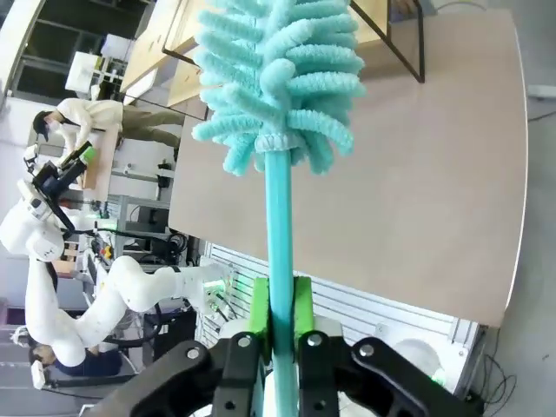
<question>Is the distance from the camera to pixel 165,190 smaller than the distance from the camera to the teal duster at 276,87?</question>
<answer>No</answer>
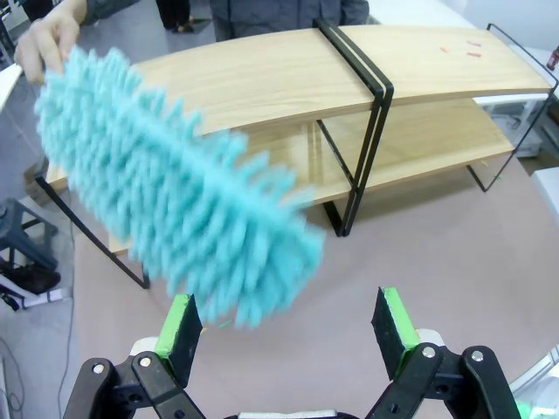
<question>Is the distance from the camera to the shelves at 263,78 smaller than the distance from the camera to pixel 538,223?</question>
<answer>Yes</answer>
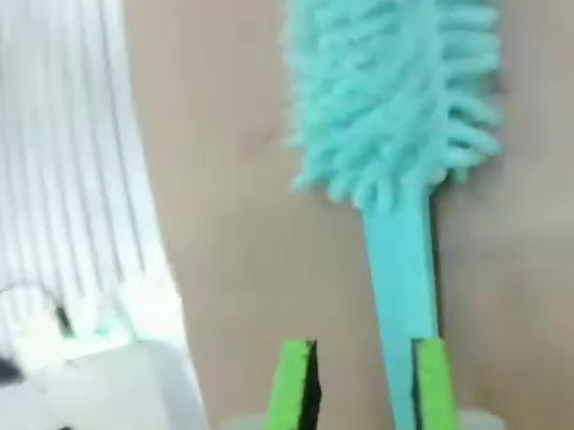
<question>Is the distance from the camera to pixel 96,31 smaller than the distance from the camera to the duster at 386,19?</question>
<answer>No</answer>
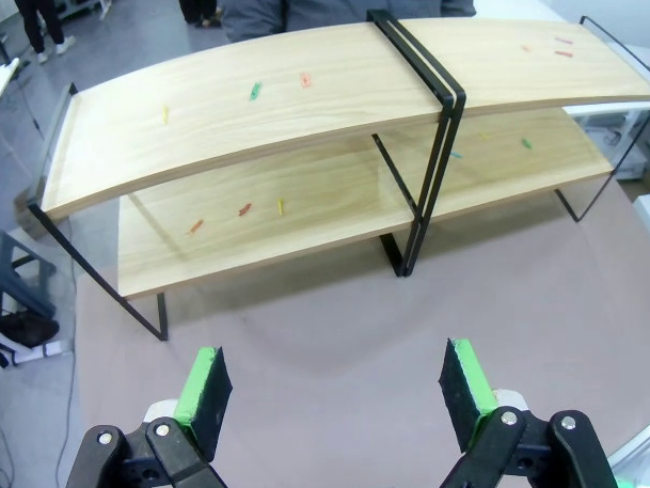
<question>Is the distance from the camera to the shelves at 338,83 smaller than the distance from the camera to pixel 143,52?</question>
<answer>Yes</answer>
